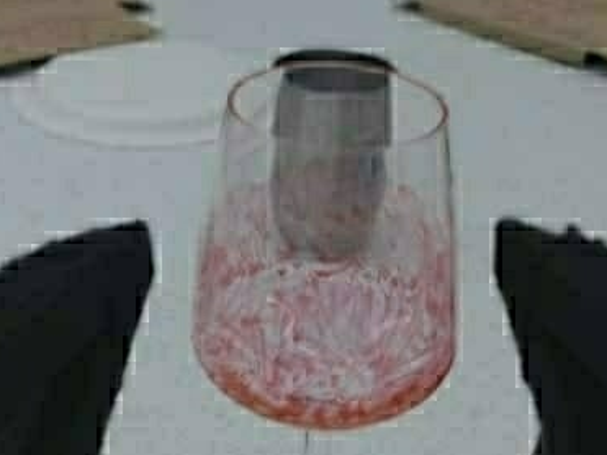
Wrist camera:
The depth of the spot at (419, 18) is 1065 mm.
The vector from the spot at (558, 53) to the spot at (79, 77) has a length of 423 mm.
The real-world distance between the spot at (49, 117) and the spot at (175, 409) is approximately 366 mm.
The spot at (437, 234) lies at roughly 277 mm from the camera.
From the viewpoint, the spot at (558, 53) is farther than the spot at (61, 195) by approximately 260 mm.
